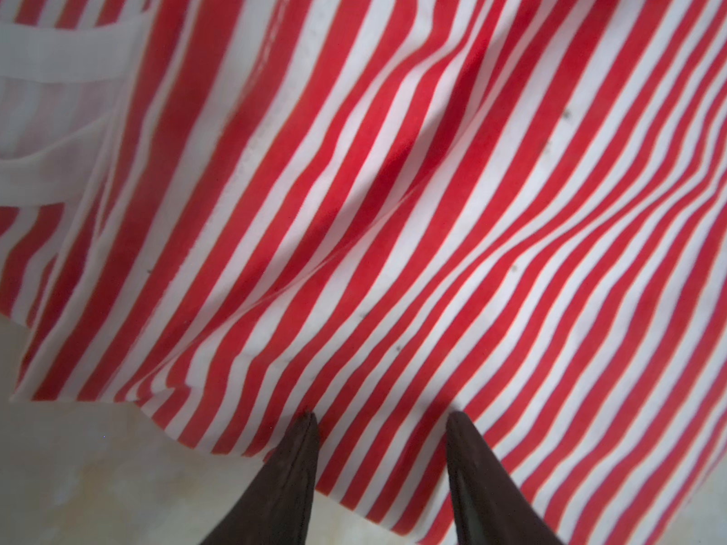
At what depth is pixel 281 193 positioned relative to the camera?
0.084 m

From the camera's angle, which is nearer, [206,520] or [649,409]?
[649,409]

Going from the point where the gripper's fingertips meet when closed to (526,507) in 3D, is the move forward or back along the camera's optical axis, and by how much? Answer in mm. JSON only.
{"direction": "back", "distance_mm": 35}

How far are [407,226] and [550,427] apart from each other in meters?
0.080

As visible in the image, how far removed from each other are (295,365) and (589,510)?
0.111 metres

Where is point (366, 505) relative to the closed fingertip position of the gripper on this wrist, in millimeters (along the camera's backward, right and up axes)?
(-12, -2, -27)

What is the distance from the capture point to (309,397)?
9.8 centimetres

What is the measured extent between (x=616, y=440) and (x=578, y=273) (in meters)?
0.057

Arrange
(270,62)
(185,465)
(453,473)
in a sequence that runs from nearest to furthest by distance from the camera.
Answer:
(270,62) < (453,473) < (185,465)

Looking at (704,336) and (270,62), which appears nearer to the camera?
(270,62)

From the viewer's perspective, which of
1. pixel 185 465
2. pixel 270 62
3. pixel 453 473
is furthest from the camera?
pixel 185 465

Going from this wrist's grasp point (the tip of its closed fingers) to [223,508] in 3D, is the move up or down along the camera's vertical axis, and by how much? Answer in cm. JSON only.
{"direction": "down", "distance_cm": 3.5}

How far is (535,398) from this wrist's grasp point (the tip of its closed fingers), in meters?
0.054

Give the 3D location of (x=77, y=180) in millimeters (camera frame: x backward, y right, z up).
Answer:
(-93, -84, 26)

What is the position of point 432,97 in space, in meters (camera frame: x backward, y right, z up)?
(-0.075, 0.018, 0.041)

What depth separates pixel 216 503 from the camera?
0.393 ft

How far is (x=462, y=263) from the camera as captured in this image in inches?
3.43

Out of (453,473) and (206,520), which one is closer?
(453,473)

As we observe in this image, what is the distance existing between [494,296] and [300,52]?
79mm

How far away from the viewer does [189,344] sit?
9.1cm

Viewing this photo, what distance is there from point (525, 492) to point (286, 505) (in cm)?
8.3

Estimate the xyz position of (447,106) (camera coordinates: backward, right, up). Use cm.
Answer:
(-7.6, 2.2, 4.0)

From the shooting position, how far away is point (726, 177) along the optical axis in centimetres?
8.4

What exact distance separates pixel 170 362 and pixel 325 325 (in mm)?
46

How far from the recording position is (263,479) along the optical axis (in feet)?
0.229

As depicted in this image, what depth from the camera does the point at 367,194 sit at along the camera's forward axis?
0.271ft

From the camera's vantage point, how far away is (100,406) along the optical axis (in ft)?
0.366
